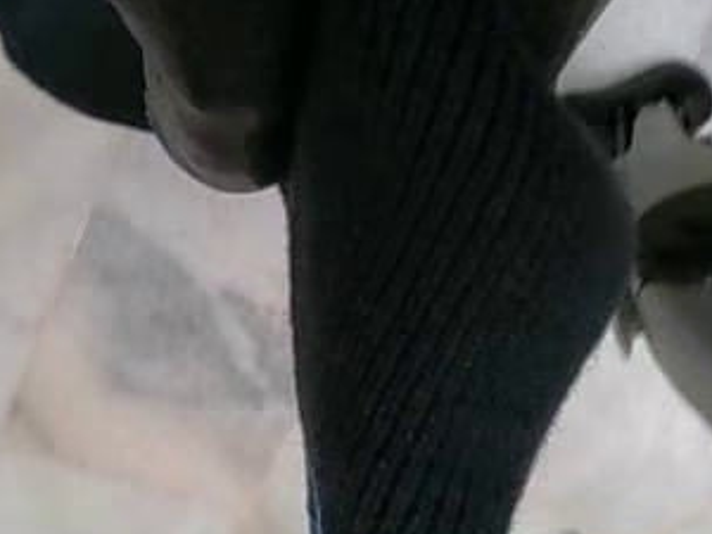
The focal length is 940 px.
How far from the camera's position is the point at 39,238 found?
0.772 metres

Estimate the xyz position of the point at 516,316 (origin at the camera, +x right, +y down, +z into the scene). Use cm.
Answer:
(1.0, 0.3, 6.2)

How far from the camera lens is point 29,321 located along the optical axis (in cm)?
79.8

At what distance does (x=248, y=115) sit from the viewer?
2.73 inches

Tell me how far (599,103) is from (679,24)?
86mm

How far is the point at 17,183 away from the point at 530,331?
75.4cm

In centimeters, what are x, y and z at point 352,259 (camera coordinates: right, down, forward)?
(0.0, 0.0, 6.3)

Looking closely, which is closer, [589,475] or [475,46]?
[475,46]

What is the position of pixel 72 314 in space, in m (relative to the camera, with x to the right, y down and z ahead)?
(-0.245, 0.041, 0.798)

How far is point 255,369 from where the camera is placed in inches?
32.60

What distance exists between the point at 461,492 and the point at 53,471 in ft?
2.802

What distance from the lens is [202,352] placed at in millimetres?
819

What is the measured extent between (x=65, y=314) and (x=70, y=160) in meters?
0.138

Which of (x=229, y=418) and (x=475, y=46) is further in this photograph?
(x=229, y=418)

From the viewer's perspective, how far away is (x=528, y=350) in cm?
6.3

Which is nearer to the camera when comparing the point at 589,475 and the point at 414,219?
the point at 414,219

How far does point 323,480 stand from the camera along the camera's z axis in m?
0.070

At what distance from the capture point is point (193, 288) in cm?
79.7

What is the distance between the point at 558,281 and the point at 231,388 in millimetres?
789

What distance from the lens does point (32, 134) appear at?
2.431ft

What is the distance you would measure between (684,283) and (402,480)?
1.182 ft
